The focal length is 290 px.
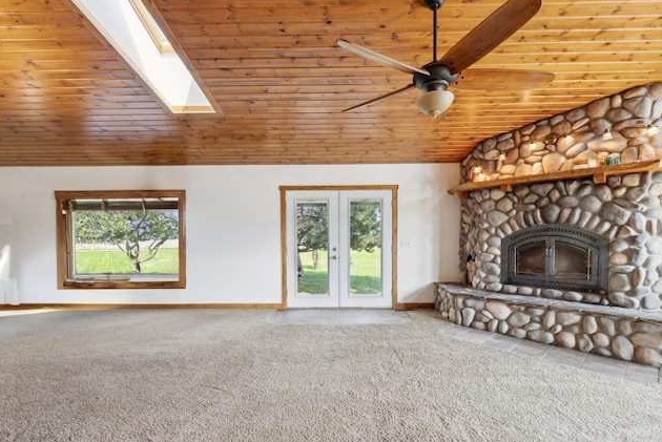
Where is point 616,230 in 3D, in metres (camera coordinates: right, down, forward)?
(3.10, 0.10, 3.17)

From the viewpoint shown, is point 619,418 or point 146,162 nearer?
point 619,418

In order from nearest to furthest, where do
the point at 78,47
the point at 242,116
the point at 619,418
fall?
the point at 619,418 → the point at 78,47 → the point at 242,116

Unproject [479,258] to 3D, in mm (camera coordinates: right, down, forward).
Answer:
(2144, 543, 4220)

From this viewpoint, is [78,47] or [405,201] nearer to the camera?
[78,47]

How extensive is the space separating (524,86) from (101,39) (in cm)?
323

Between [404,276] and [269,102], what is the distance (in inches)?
131

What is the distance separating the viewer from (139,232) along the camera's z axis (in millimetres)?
5225

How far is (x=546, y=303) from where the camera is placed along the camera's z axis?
339 centimetres

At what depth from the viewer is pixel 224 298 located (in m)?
4.93

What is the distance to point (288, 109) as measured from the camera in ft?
11.1

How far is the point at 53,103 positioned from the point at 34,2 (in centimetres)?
140

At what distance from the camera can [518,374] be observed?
268 cm

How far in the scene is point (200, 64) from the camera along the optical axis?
265 centimetres

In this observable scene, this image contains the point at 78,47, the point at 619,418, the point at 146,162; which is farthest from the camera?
the point at 146,162

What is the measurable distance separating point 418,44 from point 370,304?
3.75 metres

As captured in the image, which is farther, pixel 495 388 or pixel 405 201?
pixel 405 201

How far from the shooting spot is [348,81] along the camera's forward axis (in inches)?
113

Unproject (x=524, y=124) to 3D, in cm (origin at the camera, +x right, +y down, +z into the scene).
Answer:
(248, -124, 374)

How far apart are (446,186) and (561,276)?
1995mm

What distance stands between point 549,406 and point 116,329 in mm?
4842

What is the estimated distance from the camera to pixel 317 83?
2.92 meters

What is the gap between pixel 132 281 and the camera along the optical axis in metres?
5.02
